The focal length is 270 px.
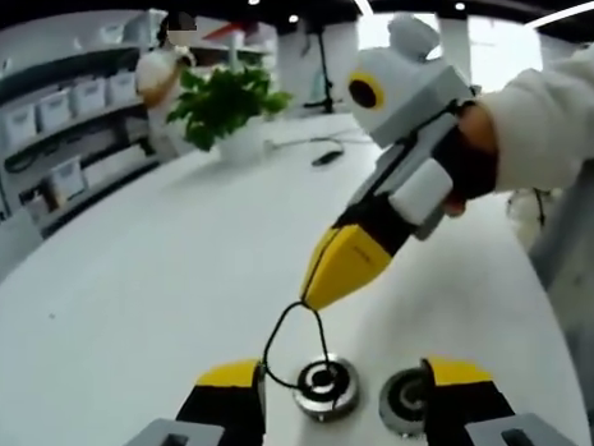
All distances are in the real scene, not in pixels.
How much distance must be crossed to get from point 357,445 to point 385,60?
0.755ft

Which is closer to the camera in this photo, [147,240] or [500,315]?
[500,315]

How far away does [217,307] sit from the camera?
245 mm

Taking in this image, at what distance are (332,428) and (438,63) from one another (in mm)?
233

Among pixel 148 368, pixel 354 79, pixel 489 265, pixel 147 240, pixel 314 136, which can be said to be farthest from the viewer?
pixel 314 136

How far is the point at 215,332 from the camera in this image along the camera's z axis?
0.216 metres

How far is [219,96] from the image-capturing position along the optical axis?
64.4 centimetres

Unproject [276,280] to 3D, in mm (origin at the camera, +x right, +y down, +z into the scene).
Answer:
(-21, 57, 267)

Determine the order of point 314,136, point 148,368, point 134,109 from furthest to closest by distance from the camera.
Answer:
point 134,109, point 314,136, point 148,368

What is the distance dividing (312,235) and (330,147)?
502 mm

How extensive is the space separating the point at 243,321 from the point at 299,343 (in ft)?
0.191

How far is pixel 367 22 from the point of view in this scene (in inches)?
150.10

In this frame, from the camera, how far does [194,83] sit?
2.191 ft

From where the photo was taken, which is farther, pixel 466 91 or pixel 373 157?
pixel 373 157

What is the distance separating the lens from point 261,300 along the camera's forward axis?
244mm

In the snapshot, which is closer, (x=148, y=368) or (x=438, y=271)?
(x=148, y=368)

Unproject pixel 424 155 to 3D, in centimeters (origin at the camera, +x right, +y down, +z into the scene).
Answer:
(6.4, -3.6, 12.6)

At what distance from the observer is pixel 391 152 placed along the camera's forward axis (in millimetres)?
190

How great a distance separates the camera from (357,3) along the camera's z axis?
3406mm

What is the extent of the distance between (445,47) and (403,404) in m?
5.317

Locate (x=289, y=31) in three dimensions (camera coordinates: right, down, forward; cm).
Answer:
(-27.8, -344.4, 402.5)

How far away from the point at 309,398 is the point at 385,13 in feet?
17.733

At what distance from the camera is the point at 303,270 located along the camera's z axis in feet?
0.901
